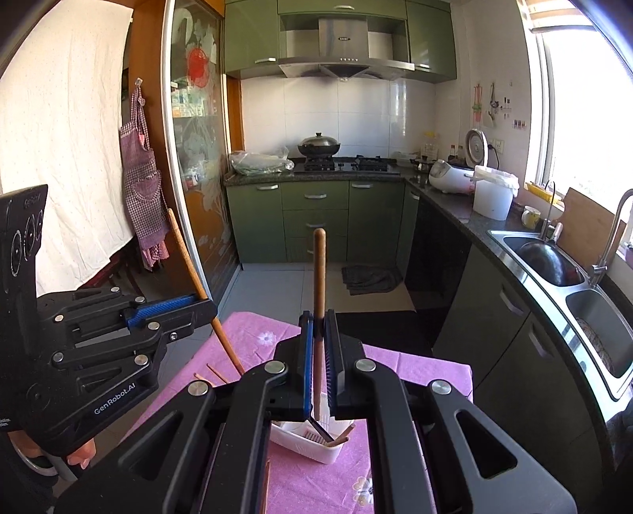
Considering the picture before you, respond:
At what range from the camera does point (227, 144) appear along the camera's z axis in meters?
1.633

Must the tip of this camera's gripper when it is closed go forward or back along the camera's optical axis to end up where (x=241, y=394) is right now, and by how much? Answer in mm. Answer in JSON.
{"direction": "back", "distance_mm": 63}

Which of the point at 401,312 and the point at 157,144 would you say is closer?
the point at 157,144

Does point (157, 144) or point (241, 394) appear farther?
point (157, 144)

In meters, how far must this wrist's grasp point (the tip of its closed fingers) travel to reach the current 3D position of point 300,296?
1.635

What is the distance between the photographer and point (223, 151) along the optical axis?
1.590m

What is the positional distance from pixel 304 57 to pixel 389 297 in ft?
5.864

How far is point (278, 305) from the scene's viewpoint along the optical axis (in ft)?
5.481

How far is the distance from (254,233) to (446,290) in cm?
139.1

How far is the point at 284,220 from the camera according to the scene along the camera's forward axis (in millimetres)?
1759

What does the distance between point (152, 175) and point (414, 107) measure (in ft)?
6.824

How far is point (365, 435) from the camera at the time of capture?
32.8 cm

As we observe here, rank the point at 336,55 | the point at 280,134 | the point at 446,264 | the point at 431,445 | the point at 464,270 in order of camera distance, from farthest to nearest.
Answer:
the point at 280,134
the point at 336,55
the point at 446,264
the point at 464,270
the point at 431,445

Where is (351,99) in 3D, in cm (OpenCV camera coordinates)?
(31.2, -137.4, 172.5)

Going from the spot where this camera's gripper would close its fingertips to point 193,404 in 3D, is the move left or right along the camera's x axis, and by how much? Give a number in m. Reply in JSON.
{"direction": "left", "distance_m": 0.039}

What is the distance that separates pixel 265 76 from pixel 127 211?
1550mm

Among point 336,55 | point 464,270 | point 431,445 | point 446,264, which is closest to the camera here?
point 431,445

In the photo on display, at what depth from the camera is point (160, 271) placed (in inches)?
80.22

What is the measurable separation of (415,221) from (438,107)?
47.80 inches

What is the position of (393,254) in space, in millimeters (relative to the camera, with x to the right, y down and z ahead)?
(637, -49, 1897)

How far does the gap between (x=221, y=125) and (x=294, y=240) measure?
1.055 m

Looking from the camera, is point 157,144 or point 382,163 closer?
point 157,144

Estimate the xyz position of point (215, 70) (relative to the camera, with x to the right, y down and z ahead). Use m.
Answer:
(-0.696, -1.331, 1.214)

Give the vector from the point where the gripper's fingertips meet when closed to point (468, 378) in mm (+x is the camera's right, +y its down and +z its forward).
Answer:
(320, 208, 262)

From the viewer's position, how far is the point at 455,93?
1332 mm

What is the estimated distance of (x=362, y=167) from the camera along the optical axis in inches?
66.13

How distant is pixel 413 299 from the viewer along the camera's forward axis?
1.515 m
